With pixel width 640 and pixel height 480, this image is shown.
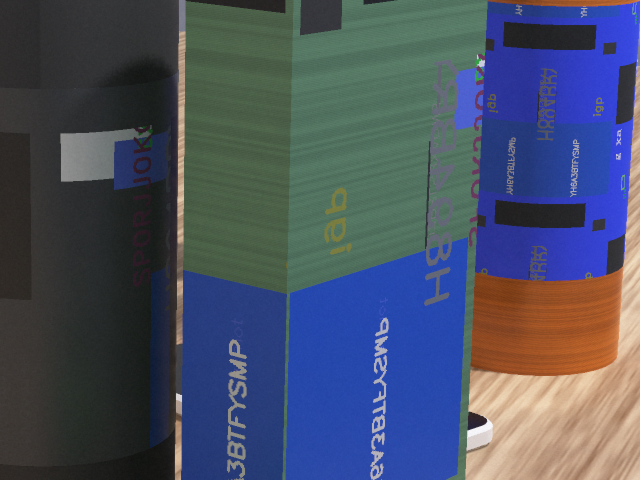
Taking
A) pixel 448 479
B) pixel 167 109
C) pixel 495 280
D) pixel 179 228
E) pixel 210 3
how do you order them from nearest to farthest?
pixel 210 3 → pixel 167 109 → pixel 448 479 → pixel 495 280 → pixel 179 228

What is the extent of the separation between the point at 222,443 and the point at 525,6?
0.900ft

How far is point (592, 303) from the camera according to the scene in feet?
2.577

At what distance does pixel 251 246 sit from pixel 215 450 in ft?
0.206

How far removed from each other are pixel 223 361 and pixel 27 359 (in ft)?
0.187

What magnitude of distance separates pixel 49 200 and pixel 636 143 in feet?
2.617

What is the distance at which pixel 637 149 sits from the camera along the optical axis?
126.3 cm

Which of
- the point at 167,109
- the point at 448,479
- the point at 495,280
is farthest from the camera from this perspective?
the point at 495,280

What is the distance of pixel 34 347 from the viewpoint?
550 millimetres

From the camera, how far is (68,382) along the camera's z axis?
1.817 ft

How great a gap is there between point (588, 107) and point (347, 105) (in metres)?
0.252

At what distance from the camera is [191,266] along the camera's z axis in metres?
0.543

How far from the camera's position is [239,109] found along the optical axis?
1.713 feet

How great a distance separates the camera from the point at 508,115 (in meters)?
0.764

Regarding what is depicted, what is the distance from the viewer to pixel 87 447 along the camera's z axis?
56.0 cm

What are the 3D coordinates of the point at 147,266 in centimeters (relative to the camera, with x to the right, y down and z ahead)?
(-5.0, 0.8, 56.1)

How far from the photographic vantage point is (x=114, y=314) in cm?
55.5

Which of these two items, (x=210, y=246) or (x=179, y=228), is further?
(x=179, y=228)

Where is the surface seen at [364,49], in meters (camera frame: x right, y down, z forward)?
(0.012, -0.052, 0.533)

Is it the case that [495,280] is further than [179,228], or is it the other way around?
[179,228]

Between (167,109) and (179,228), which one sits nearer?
(167,109)

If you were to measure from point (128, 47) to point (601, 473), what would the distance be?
246 millimetres

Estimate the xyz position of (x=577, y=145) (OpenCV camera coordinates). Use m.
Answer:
(0.102, -0.037, 0.765)
